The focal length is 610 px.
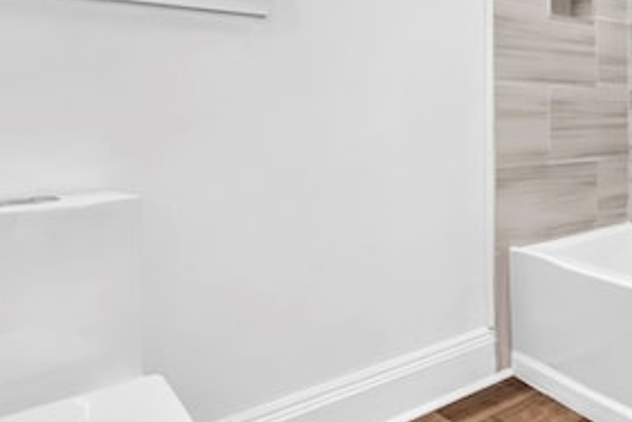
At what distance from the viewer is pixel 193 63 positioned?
5.44 feet

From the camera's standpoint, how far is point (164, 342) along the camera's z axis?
1736 millimetres

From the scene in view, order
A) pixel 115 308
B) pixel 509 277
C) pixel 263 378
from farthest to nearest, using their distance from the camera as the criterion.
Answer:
pixel 509 277, pixel 263 378, pixel 115 308

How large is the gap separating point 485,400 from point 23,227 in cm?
153

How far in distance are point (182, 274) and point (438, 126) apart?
93 centimetres

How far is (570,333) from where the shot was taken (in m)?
2.03

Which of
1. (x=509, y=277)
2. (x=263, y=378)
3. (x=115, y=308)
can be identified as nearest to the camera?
(x=115, y=308)

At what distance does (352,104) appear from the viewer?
1.90m

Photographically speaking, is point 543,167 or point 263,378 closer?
point 263,378

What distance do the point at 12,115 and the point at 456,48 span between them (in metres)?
1.31

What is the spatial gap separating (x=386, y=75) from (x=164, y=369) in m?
1.03

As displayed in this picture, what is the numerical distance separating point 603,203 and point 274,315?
153 centimetres

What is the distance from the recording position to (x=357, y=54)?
188cm

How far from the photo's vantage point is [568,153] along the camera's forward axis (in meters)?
2.36

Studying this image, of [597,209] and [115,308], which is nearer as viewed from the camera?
[115,308]

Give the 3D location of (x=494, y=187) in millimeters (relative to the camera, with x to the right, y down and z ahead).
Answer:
(669, -85, 2206)

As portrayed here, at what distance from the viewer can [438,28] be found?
6.63 feet

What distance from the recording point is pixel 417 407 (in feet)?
7.00

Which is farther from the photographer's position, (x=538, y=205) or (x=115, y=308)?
(x=538, y=205)

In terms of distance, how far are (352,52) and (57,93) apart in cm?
79

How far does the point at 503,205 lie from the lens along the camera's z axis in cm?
225

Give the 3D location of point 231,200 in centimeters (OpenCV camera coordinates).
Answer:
(-20, -4, 176)

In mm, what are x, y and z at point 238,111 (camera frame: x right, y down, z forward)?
(-192, -278, 1732)
